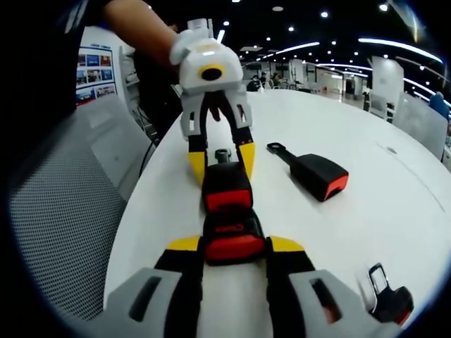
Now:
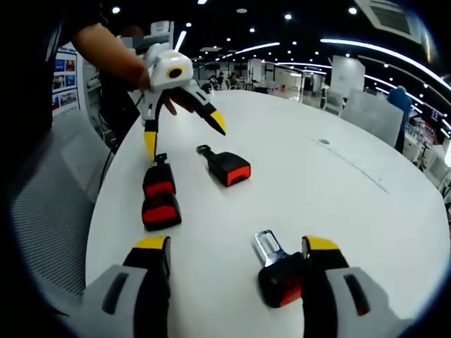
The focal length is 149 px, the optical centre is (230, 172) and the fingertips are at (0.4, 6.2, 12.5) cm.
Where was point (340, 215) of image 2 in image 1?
out of view
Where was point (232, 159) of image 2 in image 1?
[328, 166]
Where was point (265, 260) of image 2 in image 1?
[372, 300]
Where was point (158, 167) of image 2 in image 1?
[221, 166]
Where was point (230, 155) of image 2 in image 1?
[322, 159]
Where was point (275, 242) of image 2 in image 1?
[384, 278]
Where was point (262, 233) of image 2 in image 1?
[373, 268]
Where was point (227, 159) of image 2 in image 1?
[322, 165]
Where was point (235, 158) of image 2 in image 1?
[330, 164]
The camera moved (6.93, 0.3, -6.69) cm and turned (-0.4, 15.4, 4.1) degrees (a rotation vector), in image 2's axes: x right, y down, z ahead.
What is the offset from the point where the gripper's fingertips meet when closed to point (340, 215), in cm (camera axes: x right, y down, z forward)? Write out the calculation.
In image 1: out of view, so can't triangulate
Depth by eye ≈ 17.8 cm
Right of the camera ≈ 17.0 cm
Down from the camera ≈ 6.7 cm
Offset = (right, down, depth) − fingertips = (17.0, 6.7, 17.8) − (0.4, 6.2, 12.5) = (16.6, 0.5, 5.3) cm
If I closed now, would that point be between the fingertips? no
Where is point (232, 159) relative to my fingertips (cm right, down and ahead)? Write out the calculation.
In image 1: (328, 166)
Lens distortion: too large to triangulate
Depth by eye ≈ 24.8 cm
Right of the camera = (x − centre x) × depth ÷ focal length = (232 − 230) × 24.8 ÷ 149 = 0.3 cm
Down from the camera = (y − centre y) × depth ÷ focal length = (159 − 172) × 24.8 ÷ 149 = -2.2 cm
Offset = (right, down, depth) − fingertips = (0.3, -2.2, 24.8) − (0.4, 6.2, 12.5) = (-0.1, -8.4, 12.3) cm
If I closed now, would that point be between the fingertips? no
